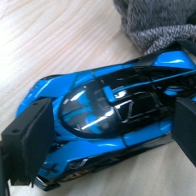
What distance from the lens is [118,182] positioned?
110mm

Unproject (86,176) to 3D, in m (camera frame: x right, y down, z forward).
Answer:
(-0.007, 0.049, 0.110)

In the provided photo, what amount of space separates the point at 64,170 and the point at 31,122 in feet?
0.122

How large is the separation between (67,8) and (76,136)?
0.174 meters

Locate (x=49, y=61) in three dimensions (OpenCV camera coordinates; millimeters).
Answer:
(-45, -34, 162)

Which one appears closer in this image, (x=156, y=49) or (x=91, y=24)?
(x=156, y=49)

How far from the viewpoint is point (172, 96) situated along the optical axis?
0.112m

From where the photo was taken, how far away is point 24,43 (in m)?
0.173

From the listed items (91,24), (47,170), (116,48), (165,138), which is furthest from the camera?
(91,24)

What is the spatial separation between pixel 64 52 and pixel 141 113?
10.3 cm

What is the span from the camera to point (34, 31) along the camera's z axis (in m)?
0.183

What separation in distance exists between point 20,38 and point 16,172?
0.150 metres

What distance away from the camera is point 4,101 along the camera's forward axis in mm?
135

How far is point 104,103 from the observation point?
10.7 centimetres

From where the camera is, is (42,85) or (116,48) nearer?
(42,85)

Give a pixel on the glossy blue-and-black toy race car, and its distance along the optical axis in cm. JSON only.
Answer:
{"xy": [118, 118], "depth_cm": 10.2}

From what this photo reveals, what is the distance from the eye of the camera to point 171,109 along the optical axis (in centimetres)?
10.8

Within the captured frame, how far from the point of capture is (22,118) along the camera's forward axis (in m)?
0.070
